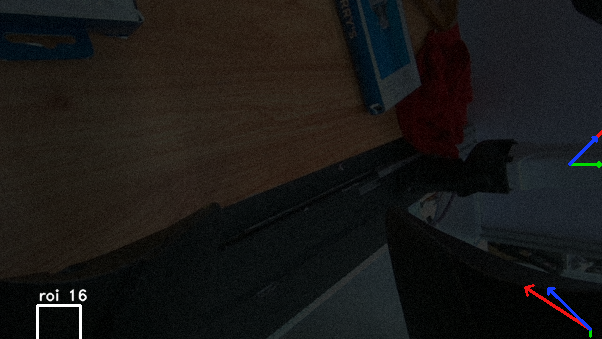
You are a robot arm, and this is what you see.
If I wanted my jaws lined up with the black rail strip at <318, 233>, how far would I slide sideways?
0.016 meters to the right to line up with the black rail strip at <318, 233>.

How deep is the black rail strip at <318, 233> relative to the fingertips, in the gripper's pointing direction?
That'd be 0.109 meters.

